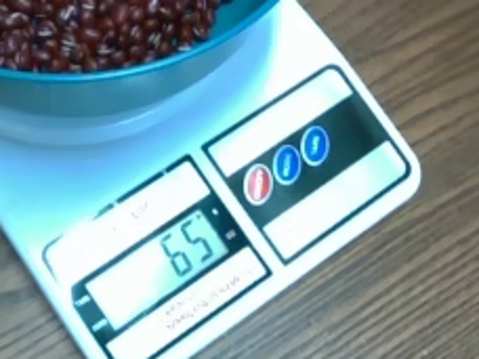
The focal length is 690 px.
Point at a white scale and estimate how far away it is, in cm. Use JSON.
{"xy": [171, 206], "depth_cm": 25.7}
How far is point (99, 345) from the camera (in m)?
0.243
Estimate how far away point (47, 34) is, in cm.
24.6
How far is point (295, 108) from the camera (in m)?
0.271
